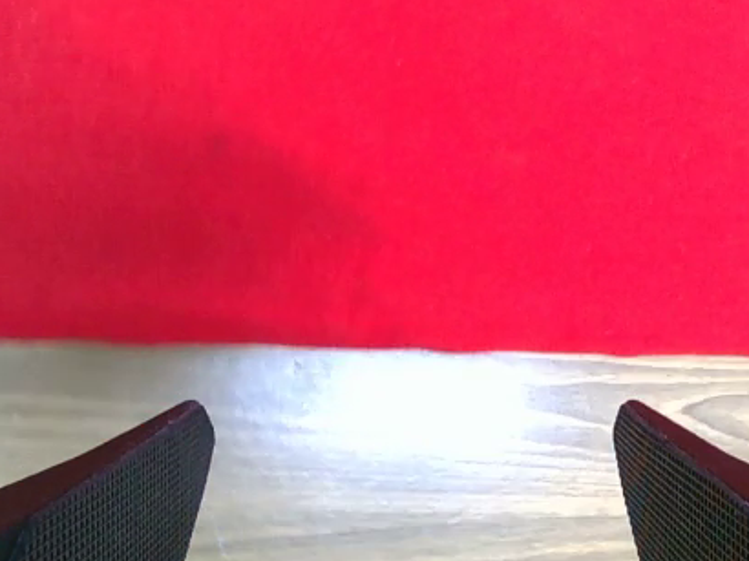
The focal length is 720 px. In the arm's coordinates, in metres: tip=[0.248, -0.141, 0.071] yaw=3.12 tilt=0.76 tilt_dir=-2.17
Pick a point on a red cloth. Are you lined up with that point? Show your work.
Red cloth: at (488, 116)
Going straight down, the gripper lands at: (313, 347)
Error right in the image ~ 0.056 m
Error up in the image ~ 0.063 m
Image right, in the arm's axes = (cos(yaw), sin(yaw)) = (cos(3.12), sin(3.12)) = (-1.000, 0.022)
Image up, in the arm's axes = (-sin(yaw), cos(yaw)) = (-0.022, -1.000)
Move = error right * image right + error up * image up = 0.056 * (-1.000, 0.022) + 0.063 * (-0.022, -1.000) = (-0.057, -0.062) m
New position = tip + move = (0.248, -0.141) + (-0.057, -0.062) = (0.191, -0.203) m
Length of the move = sqrt((-0.057)**2 + (-0.062)**2) = 0.084 m
Lined up (within 0.02 m)? 0.084 >= 0.02, so no
